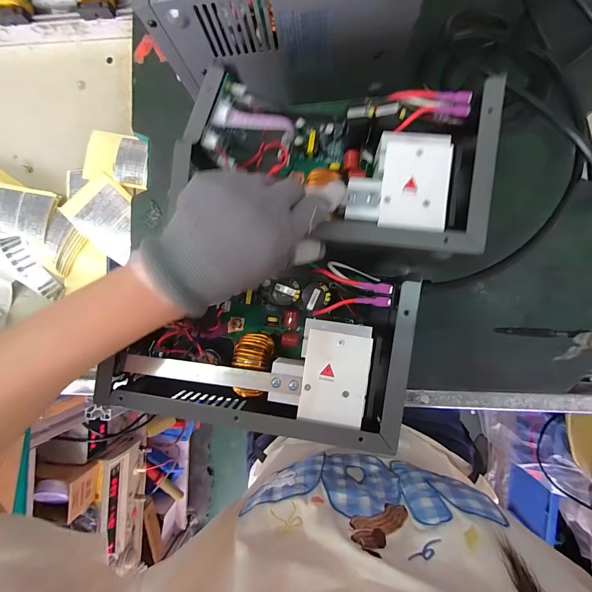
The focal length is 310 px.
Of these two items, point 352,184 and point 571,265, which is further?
point 571,265

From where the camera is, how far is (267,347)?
282mm

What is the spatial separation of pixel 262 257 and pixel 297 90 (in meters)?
0.30

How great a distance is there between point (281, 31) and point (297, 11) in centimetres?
2.2

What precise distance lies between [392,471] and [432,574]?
10.9 cm

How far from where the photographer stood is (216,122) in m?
0.26

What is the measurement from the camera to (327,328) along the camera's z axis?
252mm

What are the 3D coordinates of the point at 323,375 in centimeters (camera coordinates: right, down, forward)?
(2.2, 6.5, 25.1)

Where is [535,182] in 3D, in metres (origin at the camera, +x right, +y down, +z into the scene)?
(0.293, -0.139, 0.379)

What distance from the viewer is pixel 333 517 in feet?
0.79

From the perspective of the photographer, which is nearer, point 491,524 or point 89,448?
point 491,524

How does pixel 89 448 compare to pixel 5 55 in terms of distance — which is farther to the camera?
pixel 89 448

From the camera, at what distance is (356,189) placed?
0.25 meters

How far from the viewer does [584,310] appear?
0.37 m

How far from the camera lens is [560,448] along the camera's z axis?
641mm

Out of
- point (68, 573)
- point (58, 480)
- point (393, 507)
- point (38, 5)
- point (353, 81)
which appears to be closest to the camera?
point (68, 573)

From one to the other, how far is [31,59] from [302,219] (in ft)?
2.26

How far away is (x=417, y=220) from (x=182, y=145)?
201mm

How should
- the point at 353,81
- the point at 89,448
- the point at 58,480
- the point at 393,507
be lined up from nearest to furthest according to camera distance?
the point at 393,507 → the point at 353,81 → the point at 58,480 → the point at 89,448

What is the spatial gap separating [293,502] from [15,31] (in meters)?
0.82

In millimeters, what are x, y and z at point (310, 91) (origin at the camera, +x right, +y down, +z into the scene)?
(19, -259, 391)

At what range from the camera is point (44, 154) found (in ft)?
1.77

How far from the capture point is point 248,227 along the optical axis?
0.637 ft
